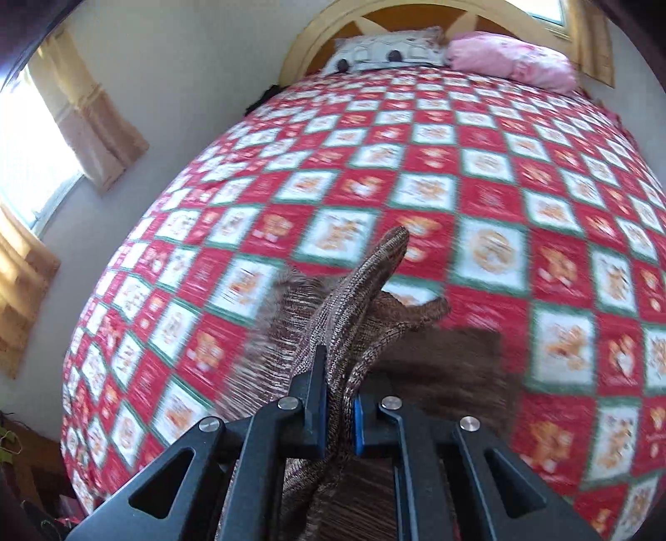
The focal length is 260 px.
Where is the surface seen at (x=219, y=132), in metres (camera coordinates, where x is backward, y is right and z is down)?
(-1.487, -0.854, -1.132)

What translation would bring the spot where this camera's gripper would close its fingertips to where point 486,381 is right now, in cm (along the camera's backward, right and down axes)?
(-3.8, 11.9, 3.9)

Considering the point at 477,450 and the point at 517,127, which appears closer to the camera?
the point at 477,450

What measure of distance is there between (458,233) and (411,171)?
148 mm

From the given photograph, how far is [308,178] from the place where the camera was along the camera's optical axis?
1.341 ft

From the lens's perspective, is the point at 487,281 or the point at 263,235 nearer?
the point at 487,281

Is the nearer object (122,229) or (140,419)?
(140,419)

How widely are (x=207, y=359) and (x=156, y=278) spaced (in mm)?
262

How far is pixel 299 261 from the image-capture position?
0.316 meters

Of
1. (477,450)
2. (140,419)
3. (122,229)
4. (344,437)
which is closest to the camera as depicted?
(477,450)

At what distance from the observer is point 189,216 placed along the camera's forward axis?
1.619 feet

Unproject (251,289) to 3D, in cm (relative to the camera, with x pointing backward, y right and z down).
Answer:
(-31.4, -10.7, 0.4)

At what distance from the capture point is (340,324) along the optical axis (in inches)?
4.68

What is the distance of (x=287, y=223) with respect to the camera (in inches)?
14.05

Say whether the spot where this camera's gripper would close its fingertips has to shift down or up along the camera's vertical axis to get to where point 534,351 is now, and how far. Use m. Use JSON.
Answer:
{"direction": "down", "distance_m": 0.025}

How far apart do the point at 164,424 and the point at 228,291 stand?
208mm

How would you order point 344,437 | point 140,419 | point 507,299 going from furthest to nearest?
point 140,419, point 507,299, point 344,437

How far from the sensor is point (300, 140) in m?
0.543

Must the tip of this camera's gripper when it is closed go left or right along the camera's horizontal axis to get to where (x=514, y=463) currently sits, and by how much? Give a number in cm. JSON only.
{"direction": "right", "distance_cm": 4.6}

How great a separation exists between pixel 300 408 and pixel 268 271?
0.874 feet

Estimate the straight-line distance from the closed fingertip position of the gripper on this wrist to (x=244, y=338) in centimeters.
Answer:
18.4

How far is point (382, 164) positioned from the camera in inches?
15.12

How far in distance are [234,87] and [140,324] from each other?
6.462 feet

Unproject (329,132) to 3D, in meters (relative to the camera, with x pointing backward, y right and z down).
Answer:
(-0.525, -0.015, -0.364)

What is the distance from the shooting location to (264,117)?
76.9 cm

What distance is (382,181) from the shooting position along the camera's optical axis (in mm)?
357

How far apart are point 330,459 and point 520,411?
0.182 meters
